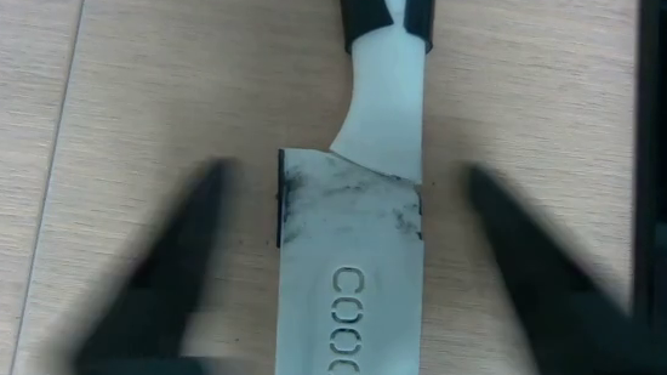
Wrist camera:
In camera coordinates, the spot at (392, 151) has a depth of 12.7 cm.
In this image, the depth of the spot at (334, 337) is roughly 11.9 cm.
Out of the spot at (368, 268) and the spot at (588, 92), closest to the camera is the spot at (368, 268).
The spot at (545, 108) lies at roughly 15.9 cm from the camera.
